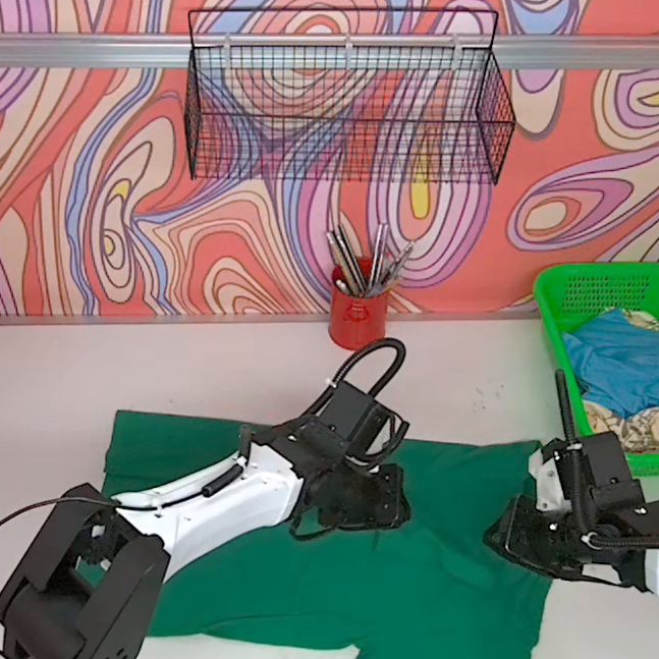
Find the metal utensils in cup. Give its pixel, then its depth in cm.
(362, 276), 117.6 cm
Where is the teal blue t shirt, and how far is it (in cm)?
(621, 365), 111.0 cm
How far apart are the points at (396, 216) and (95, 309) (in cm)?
52.7
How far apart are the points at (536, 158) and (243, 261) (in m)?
0.47
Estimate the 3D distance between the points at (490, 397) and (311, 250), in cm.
36.4
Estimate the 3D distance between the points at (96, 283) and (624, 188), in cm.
83.6
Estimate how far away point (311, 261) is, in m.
1.21
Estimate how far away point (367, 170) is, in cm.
109.7
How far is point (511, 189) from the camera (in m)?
1.11
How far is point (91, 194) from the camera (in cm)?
110.8
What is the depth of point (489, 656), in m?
0.88
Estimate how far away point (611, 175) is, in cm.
108.9
